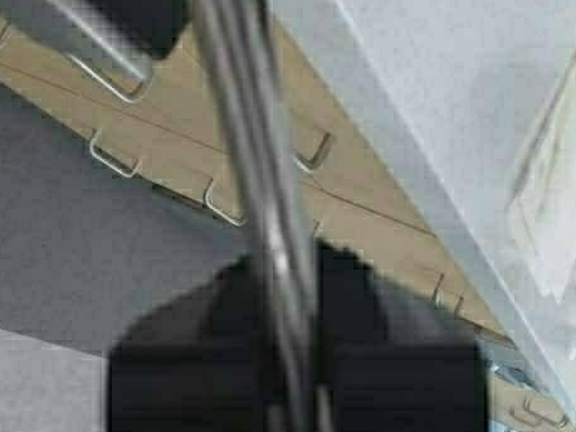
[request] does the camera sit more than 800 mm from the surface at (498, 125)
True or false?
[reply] false
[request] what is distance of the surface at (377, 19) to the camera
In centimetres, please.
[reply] 32.0 cm
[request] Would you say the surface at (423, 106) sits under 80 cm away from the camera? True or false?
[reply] true
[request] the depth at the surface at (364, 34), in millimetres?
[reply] 316 mm
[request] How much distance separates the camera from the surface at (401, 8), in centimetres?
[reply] 33.2 cm
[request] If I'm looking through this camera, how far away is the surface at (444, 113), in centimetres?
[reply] 40.4 cm
